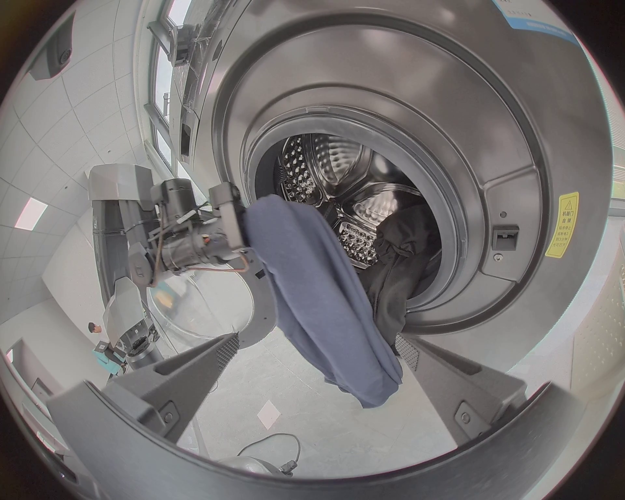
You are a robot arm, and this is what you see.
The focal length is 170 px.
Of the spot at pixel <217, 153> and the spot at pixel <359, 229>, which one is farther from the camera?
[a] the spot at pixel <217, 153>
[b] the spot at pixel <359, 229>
b
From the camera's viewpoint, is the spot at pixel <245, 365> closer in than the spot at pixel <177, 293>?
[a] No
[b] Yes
a
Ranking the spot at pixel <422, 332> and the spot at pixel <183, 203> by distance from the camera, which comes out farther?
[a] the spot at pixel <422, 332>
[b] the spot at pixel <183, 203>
a
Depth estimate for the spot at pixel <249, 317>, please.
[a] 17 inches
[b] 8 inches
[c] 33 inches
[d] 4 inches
a
